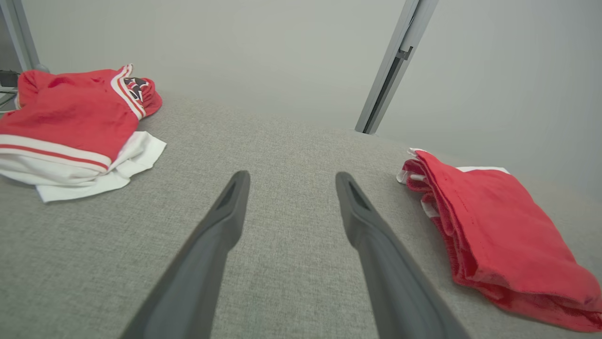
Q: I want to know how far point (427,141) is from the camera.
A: 0.730m or so.
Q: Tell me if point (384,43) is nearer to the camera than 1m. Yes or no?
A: yes
